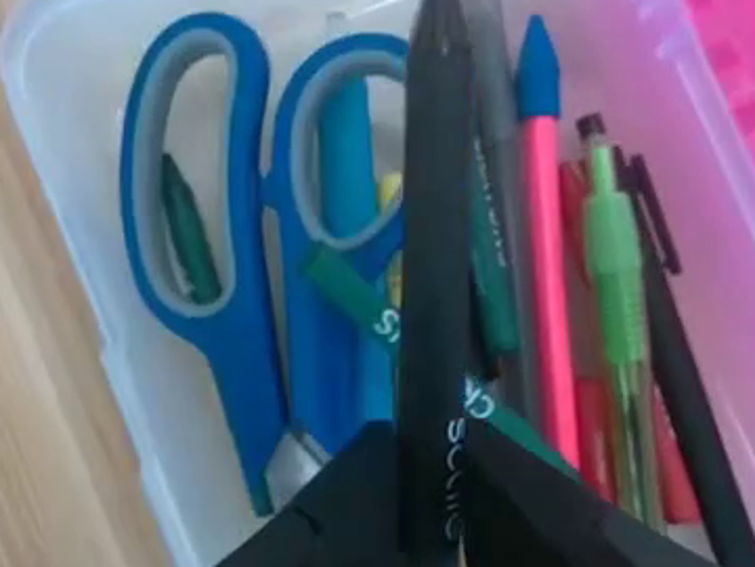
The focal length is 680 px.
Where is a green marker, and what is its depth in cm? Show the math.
Position in the image: (193, 253)
Opposite edges: (164, 156), (207, 301)
Apparent span = √((207 − 164)² + (301 − 156)²) = 151 px
True span ≈ 3.7 cm
Distance = focal length × true span ÷ apparent span = 680 × 3.7 ÷ 151 = 16.7 cm
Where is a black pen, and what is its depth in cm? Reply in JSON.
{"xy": [439, 127], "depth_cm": 9.1}
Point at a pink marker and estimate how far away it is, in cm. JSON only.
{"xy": [537, 61], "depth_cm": 16.0}
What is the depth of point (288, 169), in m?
0.145
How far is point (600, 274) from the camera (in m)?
0.152
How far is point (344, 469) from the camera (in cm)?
8.5
